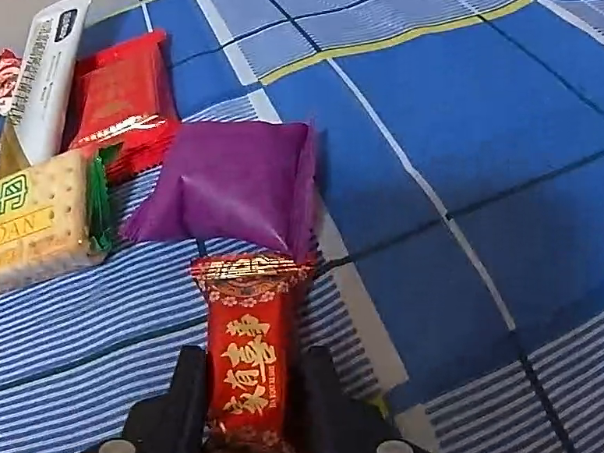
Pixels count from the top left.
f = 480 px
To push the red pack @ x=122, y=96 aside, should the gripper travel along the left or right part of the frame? left
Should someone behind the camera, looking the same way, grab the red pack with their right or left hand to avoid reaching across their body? left
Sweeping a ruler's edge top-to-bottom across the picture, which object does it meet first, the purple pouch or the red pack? the red pack
